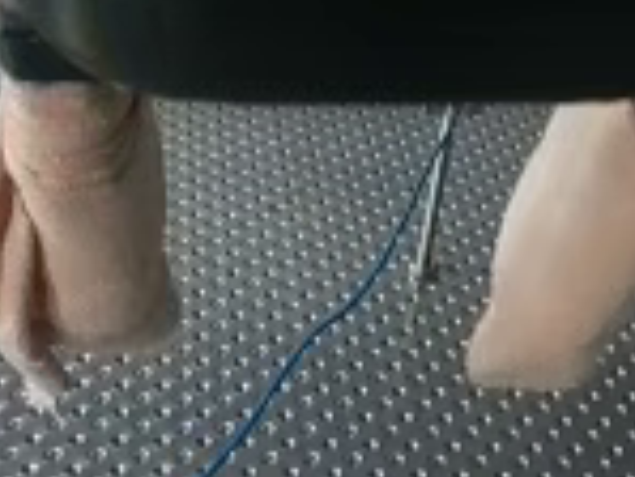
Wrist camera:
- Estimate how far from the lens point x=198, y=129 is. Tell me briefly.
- It's about 864 mm away.
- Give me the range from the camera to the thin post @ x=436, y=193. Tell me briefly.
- 722 mm from the camera.
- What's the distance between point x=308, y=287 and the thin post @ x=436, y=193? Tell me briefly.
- Best guess: 88 mm.
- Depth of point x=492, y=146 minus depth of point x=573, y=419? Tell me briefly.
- Point x=492, y=146 is farther by 231 mm.
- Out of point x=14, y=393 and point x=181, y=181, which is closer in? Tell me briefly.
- The nearer one is point x=14, y=393.
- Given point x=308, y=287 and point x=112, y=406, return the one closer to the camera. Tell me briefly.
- Looks like point x=112, y=406.
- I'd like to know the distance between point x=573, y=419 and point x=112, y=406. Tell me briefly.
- 229 mm or so.
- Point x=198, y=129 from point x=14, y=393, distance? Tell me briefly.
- Roughly 291 mm in a straight line.
